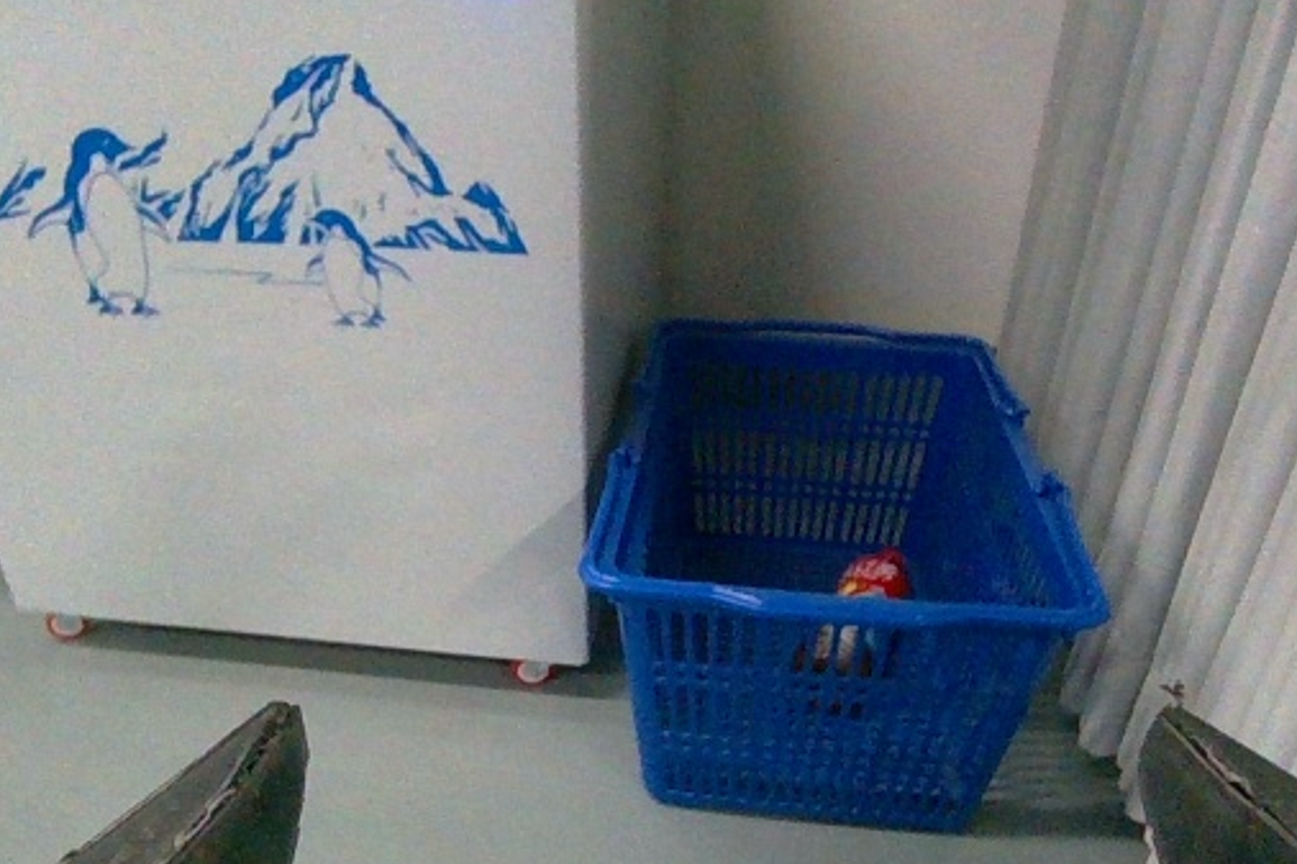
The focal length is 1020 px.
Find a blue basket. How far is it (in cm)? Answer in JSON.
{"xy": [793, 449], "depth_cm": 102.9}
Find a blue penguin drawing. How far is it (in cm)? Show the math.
Pixel: (103, 214)
Endpoints: (39, 213), (166, 229)
Size in pixels = √((166 − 39)² + (229 − 213)²) = 128 px
Real size ≈ 9.3 cm
Depth = focal length × real size / size in pixels = 1020 × 9.3 / 128 = 74.1 cm
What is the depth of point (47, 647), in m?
0.976
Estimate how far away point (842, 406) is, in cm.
100.1
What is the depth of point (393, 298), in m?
0.714
